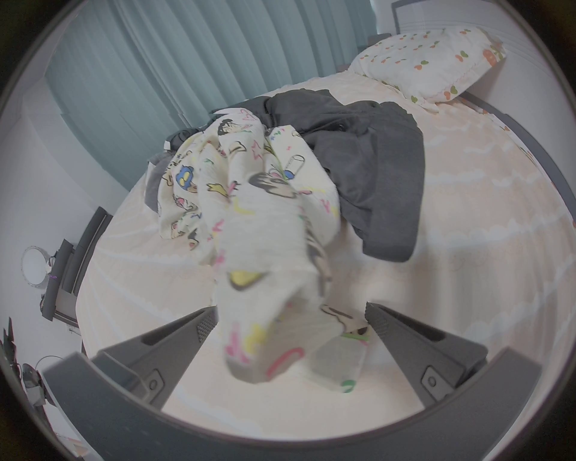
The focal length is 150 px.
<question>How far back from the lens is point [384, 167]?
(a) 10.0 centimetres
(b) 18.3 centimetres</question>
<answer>a</answer>
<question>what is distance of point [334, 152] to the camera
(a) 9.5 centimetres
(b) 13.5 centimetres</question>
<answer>b</answer>
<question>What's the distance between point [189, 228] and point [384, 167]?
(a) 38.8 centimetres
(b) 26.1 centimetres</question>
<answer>b</answer>
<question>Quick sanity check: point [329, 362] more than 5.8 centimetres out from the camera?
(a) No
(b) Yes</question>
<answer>b</answer>
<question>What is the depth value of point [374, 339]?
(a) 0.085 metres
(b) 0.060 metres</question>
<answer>a</answer>
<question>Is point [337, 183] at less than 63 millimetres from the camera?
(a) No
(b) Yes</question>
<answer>a</answer>
